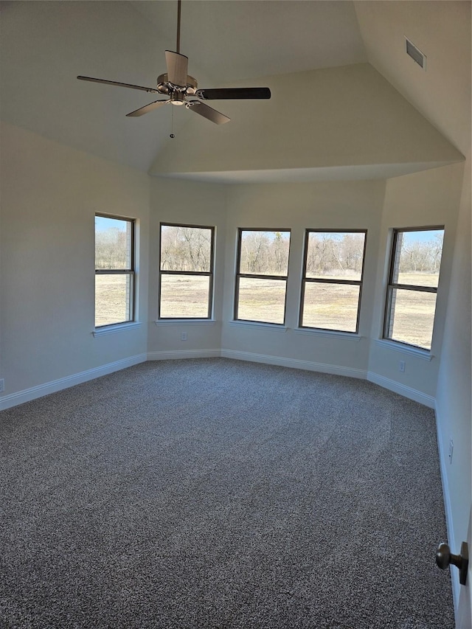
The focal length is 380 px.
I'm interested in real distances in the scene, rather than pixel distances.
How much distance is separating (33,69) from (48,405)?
10.4 feet

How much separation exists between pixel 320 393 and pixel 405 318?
4.76 feet

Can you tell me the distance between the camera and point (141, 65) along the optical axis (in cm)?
382

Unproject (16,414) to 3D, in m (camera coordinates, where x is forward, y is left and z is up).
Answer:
(3.81, 2.18, -0.99)

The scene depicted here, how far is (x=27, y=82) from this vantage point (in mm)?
3357

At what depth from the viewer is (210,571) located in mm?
1991

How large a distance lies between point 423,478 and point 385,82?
12.4 feet

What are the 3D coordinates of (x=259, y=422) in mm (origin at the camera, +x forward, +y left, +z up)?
(3881, -235, -1087)

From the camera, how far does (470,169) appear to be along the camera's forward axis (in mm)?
3523

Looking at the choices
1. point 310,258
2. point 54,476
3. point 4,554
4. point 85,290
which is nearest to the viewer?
point 4,554

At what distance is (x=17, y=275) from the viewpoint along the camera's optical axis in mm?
3840

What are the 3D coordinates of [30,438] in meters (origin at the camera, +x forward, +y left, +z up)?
(3.33, 1.78, -1.07)

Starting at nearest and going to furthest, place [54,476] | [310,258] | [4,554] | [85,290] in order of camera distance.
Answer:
[4,554], [54,476], [85,290], [310,258]

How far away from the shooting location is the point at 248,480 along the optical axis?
2.84 metres

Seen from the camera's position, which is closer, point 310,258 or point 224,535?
point 224,535

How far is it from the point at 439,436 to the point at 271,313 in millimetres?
3038

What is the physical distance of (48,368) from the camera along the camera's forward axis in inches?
171

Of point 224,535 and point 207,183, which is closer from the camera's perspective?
point 224,535

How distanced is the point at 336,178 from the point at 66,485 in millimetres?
4616

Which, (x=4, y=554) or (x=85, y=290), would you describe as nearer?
(x=4, y=554)

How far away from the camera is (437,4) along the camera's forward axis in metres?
2.05

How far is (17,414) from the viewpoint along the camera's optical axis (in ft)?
12.5

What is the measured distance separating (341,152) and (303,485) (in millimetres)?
3529
